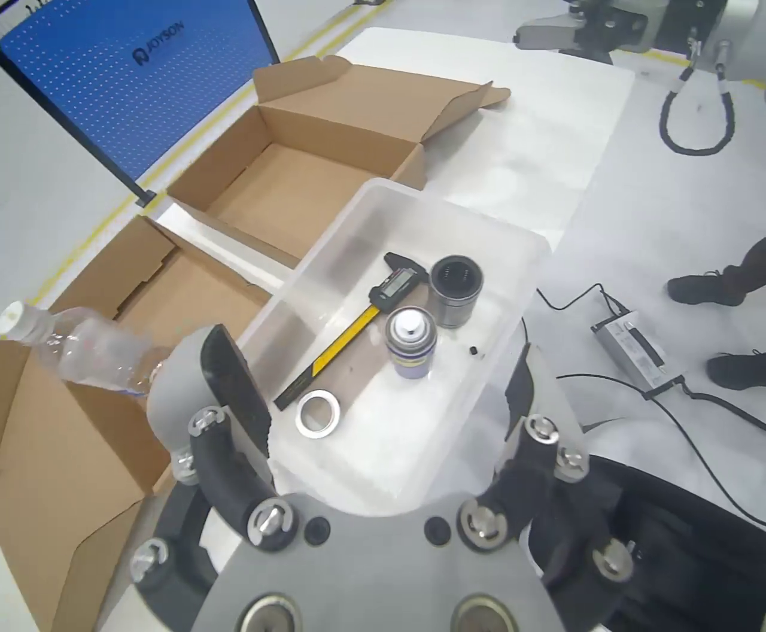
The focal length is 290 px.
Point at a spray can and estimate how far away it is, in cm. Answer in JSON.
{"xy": [410, 328], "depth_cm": 21.5}
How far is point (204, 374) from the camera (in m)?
0.09
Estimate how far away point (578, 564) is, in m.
0.06
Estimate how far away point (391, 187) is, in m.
0.30
